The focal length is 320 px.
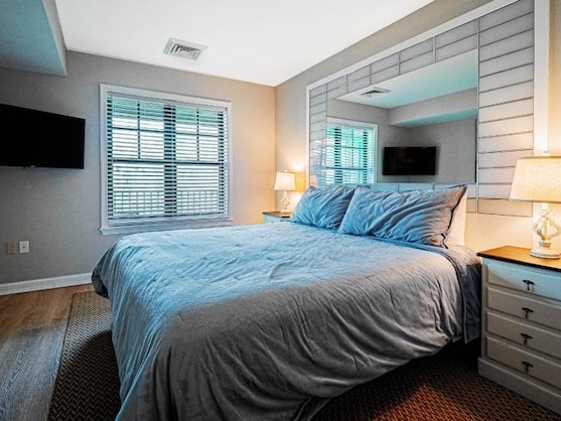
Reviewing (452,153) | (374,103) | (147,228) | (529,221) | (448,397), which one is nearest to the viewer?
(448,397)

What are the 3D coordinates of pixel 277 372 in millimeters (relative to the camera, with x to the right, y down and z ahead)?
(-12, 574, 1137)

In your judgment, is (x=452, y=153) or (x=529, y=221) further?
(x=452, y=153)

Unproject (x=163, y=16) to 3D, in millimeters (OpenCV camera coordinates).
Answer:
(-999, -1654, 2692)

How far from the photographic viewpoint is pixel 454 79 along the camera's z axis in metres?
2.49

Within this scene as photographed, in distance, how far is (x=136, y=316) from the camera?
1278 millimetres

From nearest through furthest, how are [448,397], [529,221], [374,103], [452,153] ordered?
[448,397], [529,221], [452,153], [374,103]

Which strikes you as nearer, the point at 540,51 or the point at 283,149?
the point at 540,51

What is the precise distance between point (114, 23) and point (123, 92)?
90cm

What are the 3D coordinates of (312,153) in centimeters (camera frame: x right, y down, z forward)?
(39, -69, 390)

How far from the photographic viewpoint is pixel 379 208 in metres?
2.44

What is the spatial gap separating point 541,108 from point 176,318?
7.65 feet

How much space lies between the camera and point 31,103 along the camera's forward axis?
123 inches

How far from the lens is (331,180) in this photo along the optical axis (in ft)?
12.0

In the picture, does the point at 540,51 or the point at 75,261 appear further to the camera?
the point at 75,261

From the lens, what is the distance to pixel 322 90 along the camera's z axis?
3.67 meters

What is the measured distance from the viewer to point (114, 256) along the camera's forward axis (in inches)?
84.4

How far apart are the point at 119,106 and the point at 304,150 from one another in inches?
87.7

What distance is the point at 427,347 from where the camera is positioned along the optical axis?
168 cm

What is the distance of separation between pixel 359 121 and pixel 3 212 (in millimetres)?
3672

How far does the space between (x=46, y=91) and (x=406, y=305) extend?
380 centimetres

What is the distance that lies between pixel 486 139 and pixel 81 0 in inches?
125

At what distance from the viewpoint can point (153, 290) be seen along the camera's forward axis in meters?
1.31
